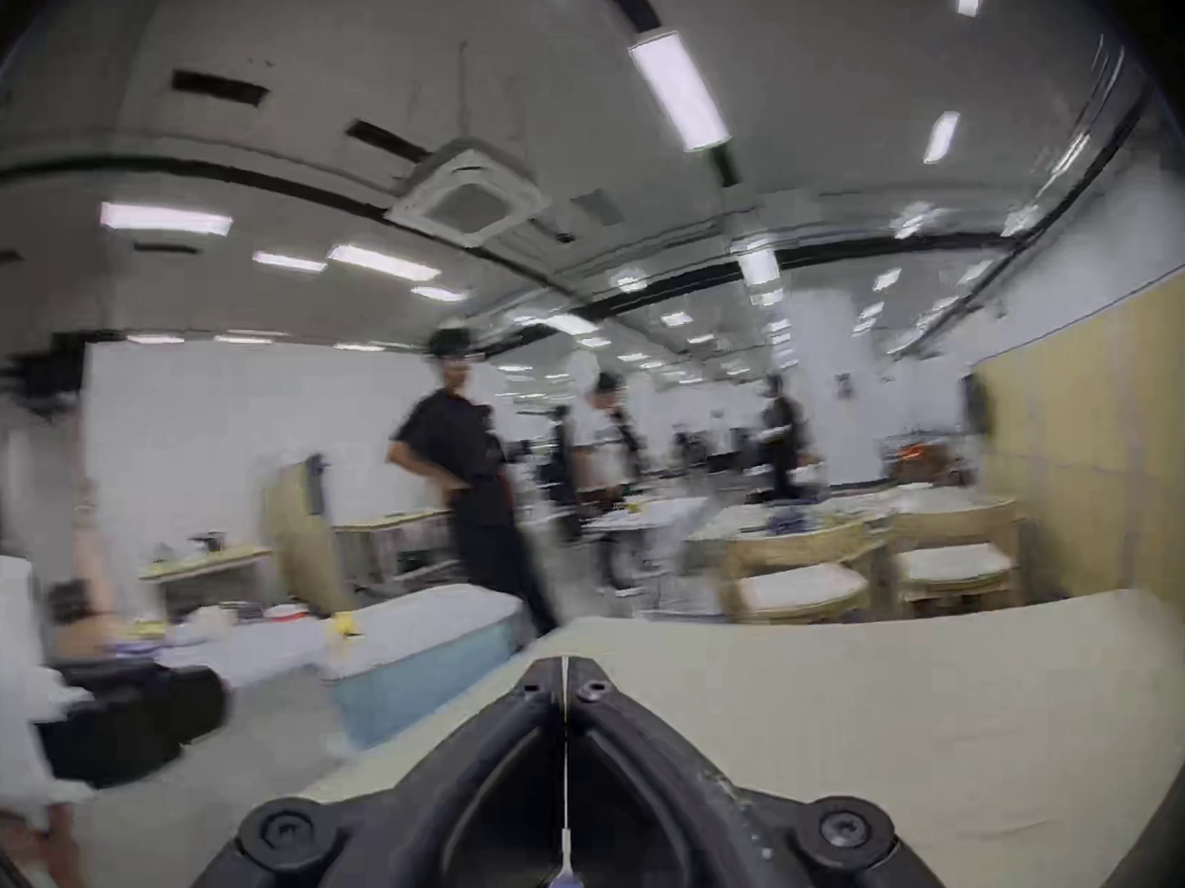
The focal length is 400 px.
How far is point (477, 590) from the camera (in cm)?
132.5
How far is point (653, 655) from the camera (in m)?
1.02
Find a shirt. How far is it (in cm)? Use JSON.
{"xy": [444, 432], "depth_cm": 154.4}
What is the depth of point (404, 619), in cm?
108.3
